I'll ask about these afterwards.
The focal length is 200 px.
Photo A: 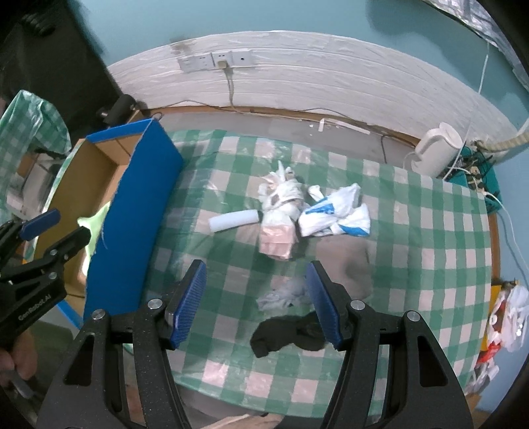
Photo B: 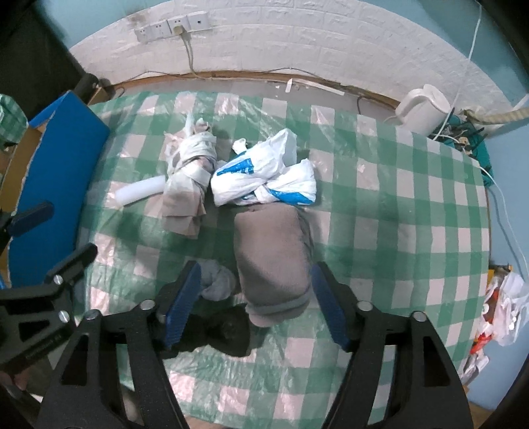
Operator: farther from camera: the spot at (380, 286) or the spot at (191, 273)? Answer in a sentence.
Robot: Checking the spot at (380, 286) against the spot at (191, 273), the farther from the camera turns out to be the spot at (380, 286).
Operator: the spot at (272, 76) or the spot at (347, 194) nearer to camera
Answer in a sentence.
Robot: In this photo, of the spot at (272, 76) and the spot at (347, 194), the one closer to the camera is the spot at (347, 194).
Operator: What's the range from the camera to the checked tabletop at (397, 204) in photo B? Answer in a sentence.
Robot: The scene depth at the checked tabletop at (397, 204) in photo B is 8.1in.
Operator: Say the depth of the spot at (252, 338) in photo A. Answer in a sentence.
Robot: Seen from the camera, the spot at (252, 338) in photo A lies at a depth of 8.5in.
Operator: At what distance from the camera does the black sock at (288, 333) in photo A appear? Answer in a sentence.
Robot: The picture puts the black sock at (288, 333) in photo A at a depth of 8.2in.
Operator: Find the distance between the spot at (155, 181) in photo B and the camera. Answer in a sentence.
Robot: From where the picture was taken, the spot at (155, 181) in photo B is about 8.2in away.
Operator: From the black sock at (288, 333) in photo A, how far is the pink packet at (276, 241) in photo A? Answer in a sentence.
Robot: A straight line from the black sock at (288, 333) in photo A to the pink packet at (276, 241) in photo A would be 4.5in long.
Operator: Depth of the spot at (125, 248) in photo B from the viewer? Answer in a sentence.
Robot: The z-distance from the camera to the spot at (125, 248) in photo B is 8.0in.
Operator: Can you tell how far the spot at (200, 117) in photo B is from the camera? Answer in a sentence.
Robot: The range from the camera to the spot at (200, 117) in photo B is 9.1in.
